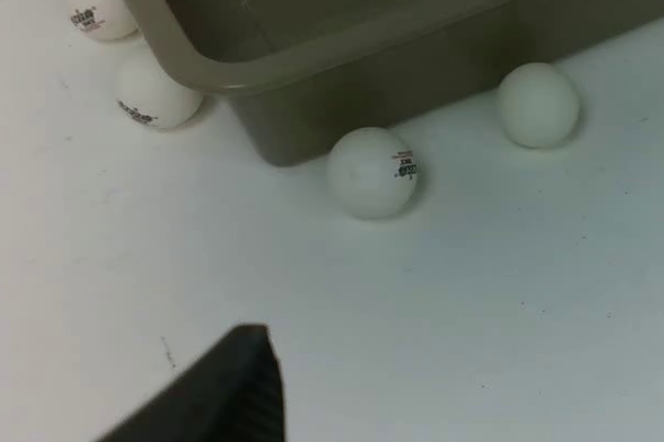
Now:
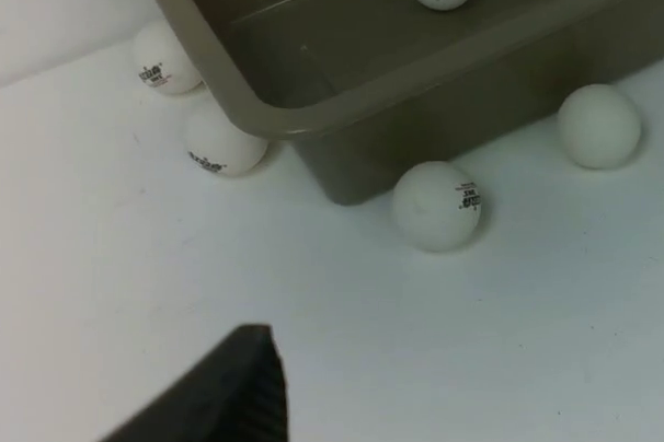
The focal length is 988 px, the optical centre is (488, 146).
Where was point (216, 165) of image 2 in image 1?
[147, 117]
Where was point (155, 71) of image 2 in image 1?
[87, 15]
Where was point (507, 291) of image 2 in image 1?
[438, 262]
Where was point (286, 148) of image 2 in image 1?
[221, 103]
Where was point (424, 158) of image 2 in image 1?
[362, 123]
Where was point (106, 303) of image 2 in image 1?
[24, 252]
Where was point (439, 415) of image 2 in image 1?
[362, 382]
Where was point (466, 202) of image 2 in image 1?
[402, 171]
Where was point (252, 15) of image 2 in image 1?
out of view
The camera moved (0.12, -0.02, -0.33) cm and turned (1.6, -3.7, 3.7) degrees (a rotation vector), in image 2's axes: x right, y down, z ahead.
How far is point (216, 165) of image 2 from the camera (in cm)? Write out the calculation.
In image 1: (147, 117)
Lens distortion: small
With the camera's turn undone = (147, 117) rotated by (-1.6, 3.7, -3.7) degrees = (217, 164)
Shift in x = 217 − 216 = 1 px, too small to triangulate
Depth by eye ≈ 47.9 cm
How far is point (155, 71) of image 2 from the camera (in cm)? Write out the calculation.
In image 1: (87, 15)
Lens distortion: small
With the camera's turn undone = (87, 15) rotated by (-1.6, 3.7, -3.7) degrees = (154, 69)
Shift in y = 69 − 71 = -2 px, too small to triangulate
Depth by eye ≈ 51.7 cm
